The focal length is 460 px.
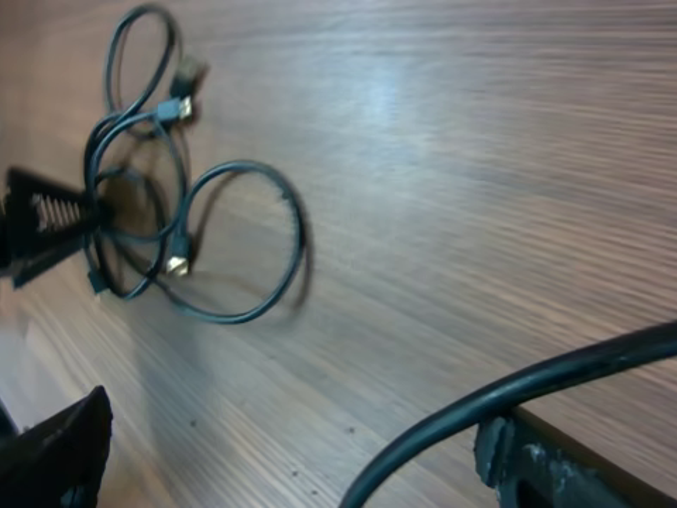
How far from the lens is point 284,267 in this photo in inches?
10.60

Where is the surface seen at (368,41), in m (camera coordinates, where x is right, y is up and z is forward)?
(0.015, 0.106, 0.229)

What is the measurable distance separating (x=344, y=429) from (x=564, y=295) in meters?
0.131

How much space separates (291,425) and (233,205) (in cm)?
14.2

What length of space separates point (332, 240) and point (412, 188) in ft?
0.176

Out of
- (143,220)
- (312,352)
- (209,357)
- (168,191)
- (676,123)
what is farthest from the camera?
(143,220)

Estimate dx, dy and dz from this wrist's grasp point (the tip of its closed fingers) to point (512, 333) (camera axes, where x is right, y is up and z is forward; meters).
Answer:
(0.079, 0.002, 0.098)

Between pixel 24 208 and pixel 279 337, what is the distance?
0.208 metres

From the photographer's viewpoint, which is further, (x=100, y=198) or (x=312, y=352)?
(x=100, y=198)

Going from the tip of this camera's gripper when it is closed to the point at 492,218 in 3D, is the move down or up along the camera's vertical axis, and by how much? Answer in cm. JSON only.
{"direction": "up", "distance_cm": 5.0}

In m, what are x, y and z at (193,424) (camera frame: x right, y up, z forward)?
(-0.108, -0.127, 0.332)

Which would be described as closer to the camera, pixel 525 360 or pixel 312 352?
pixel 525 360

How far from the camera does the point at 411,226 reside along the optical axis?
219 millimetres

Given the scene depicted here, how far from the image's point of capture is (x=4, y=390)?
62.8cm

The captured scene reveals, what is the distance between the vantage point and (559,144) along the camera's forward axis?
180 mm

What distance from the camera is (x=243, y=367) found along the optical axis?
0.967 feet

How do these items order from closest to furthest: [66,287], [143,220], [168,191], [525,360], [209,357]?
[525,360], [209,357], [168,191], [143,220], [66,287]

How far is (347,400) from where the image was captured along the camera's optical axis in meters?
0.245

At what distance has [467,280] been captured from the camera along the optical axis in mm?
203

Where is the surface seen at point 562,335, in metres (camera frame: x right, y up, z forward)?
(0.085, -0.031, 0.181)

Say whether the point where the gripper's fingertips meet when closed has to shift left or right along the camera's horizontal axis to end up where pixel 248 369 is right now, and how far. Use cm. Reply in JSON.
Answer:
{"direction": "left", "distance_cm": 5.0}

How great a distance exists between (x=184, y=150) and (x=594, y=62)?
25.9 cm

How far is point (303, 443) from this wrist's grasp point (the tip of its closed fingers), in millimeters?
187

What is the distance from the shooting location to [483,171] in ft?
0.647

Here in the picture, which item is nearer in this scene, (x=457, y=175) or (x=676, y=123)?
(x=676, y=123)

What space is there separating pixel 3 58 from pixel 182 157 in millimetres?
466

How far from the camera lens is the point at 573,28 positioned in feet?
0.575
